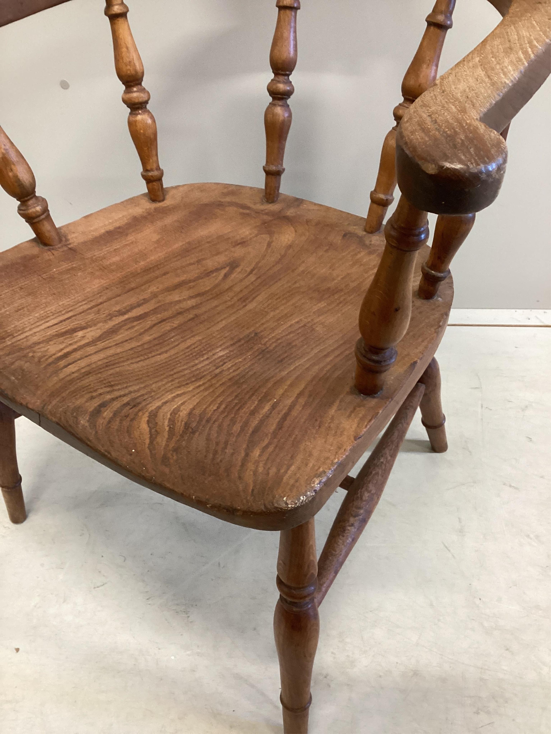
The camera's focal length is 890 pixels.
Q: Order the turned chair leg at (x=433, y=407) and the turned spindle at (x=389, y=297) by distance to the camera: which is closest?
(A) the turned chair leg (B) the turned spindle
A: B
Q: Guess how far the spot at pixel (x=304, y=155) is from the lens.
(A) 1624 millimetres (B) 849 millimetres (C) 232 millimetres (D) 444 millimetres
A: A
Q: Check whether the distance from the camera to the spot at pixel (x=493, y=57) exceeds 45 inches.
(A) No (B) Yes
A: A
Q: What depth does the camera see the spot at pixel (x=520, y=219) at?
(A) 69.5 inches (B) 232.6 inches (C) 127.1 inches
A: A
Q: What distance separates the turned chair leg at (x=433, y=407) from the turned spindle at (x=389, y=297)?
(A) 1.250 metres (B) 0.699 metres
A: B
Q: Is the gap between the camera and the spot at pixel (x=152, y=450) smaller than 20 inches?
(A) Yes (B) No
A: B
